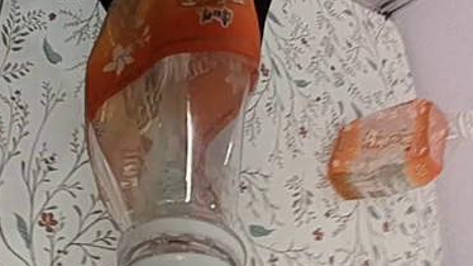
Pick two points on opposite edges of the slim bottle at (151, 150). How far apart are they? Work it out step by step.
True size ~ 4.3 cm
Edge pixels: (89, 147), (239, 156)
Size in pixels = sqrt((239 - 89)**2 + (156 - 147)**2) = 150 px
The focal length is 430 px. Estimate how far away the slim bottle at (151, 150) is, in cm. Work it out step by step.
Depth = focal length * true size / size in pixels = 430 * 4.3 / 150 = 12.3 cm
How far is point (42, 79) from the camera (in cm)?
37.1
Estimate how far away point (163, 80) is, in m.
0.115
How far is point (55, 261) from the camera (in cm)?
31.5
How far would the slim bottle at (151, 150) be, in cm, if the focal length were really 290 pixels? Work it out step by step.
Depth = focal length * true size / size in pixels = 290 * 4.3 / 150 = 8.3 cm
